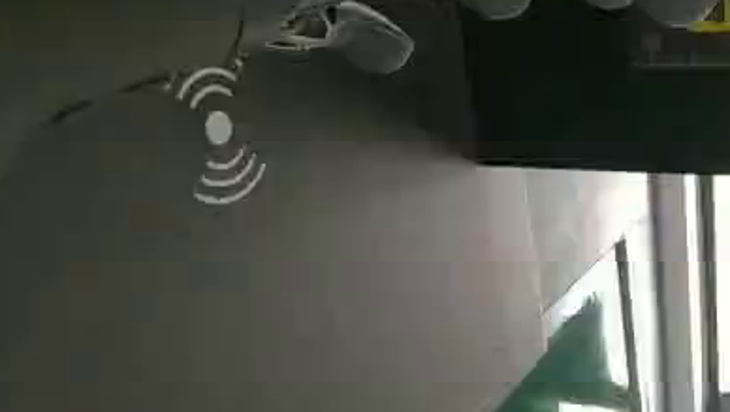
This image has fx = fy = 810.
the spot at <269, 108> camera range ... 30 cm
the spot at <206, 106> camera depth ... 27 cm
the spot at <450, 121> distance from viewpoint ... 39 cm
the spot at <371, 339> depth value ... 35 cm
the spot at <606, 96> depth ... 35 cm
